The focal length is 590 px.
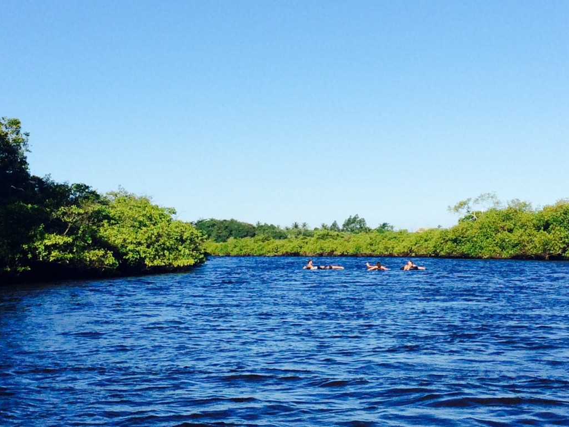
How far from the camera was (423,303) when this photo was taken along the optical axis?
2511 cm

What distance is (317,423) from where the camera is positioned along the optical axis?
876cm

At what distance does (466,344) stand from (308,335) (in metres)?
4.36

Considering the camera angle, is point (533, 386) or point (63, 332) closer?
point (533, 386)

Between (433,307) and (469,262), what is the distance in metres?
52.8

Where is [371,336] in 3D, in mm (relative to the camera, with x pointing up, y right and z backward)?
(-3468, 2455, -16531)

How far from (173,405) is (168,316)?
12.2m

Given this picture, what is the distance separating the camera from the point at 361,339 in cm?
1606

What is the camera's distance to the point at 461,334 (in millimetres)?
16891

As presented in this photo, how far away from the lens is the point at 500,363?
12.9 m

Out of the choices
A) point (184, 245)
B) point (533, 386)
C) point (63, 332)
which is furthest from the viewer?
point (184, 245)

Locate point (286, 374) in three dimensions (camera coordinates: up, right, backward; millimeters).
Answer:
(-3268, 39, -11914)

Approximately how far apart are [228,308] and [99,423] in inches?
609

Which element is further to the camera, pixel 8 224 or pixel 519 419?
pixel 8 224

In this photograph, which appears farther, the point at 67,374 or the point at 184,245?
the point at 184,245

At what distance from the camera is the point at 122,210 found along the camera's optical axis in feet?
166

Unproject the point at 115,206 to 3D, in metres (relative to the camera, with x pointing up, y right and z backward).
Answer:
(0.61, -15.36, -53.50)

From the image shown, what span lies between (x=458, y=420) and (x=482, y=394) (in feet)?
5.32

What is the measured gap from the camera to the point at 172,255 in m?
49.0

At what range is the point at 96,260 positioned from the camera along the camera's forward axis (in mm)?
41062

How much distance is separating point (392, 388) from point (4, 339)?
10.9 meters

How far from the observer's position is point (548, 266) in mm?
57250

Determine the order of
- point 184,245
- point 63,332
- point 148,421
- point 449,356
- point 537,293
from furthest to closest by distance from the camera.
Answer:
point 184,245
point 537,293
point 63,332
point 449,356
point 148,421
